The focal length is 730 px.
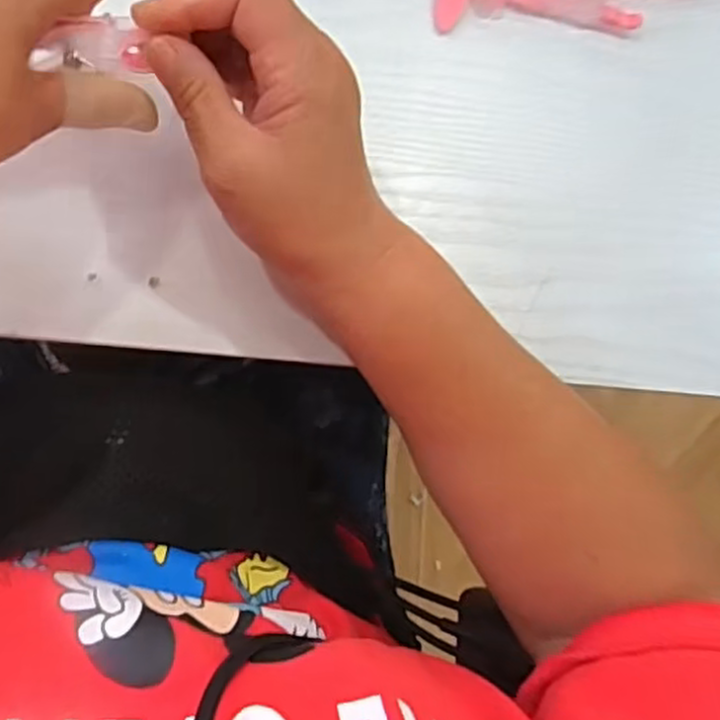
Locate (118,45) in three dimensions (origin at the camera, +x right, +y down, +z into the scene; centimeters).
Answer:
(-9.1, -11.6, 25.2)

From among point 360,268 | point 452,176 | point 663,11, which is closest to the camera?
point 360,268

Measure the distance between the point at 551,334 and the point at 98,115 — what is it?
0.774 feet

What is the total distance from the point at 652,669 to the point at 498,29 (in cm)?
28.6

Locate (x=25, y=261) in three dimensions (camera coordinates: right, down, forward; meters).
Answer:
(-0.145, -0.042, 0.288)

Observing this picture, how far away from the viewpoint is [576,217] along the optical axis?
381 mm

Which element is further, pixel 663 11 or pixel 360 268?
pixel 663 11

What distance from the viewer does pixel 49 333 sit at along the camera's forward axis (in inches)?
11.49

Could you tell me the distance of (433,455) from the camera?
1.028 ft

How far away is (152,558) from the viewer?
0.324 metres

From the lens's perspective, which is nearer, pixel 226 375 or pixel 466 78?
pixel 466 78

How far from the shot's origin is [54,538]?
12.32 inches

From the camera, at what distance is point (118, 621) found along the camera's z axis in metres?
0.249

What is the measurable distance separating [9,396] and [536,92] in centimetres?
33.9

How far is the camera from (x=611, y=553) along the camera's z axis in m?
0.302

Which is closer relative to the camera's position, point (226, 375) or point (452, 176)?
point (452, 176)

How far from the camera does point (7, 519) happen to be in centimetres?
31.7

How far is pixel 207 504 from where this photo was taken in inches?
14.12

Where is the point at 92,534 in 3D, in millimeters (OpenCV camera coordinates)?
(-125, 80, 319)

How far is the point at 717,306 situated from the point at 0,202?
350mm

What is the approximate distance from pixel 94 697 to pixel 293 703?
65 millimetres

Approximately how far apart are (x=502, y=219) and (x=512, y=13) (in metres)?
0.105

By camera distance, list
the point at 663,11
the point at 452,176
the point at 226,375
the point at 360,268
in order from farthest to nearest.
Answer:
the point at 226,375 > the point at 663,11 > the point at 452,176 > the point at 360,268
